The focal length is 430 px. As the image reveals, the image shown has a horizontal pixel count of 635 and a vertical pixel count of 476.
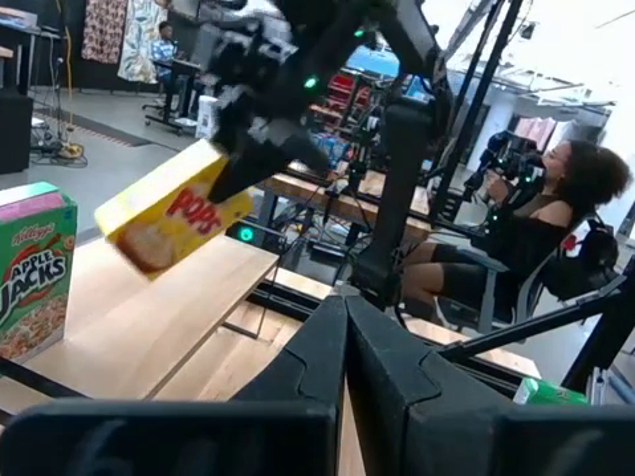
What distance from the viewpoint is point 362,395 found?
0.09 m

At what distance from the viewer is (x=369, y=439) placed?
0.263ft

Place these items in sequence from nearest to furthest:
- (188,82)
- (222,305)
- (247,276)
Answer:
(222,305) < (247,276) < (188,82)

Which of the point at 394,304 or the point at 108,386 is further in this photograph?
the point at 394,304

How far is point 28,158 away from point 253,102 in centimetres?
341.4

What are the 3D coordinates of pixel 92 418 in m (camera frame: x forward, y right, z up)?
(0.034, -0.018, -0.015)

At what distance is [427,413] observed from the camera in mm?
56

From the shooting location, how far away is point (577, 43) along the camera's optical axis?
4.36 meters

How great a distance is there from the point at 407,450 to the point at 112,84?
612.8 cm

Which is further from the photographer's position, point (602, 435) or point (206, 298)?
point (206, 298)

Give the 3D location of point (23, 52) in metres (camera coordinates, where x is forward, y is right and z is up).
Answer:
(3.327, -2.328, 1.468)

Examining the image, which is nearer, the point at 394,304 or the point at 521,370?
the point at 394,304

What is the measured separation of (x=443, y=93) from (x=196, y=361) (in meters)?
0.49

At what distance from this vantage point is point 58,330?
34.1cm

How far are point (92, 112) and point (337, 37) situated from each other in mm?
5482

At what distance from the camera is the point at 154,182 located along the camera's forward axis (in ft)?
1.24

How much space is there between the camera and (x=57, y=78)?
375.9cm

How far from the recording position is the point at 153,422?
3.4 cm

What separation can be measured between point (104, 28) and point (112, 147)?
1607 millimetres

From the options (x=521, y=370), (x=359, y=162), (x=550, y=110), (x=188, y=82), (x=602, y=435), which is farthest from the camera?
(x=188, y=82)

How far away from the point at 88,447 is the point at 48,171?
3777 mm

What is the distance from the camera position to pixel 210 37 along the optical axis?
339mm

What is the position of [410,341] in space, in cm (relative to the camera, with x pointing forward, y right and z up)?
(7.9, 1.7, -1.9)
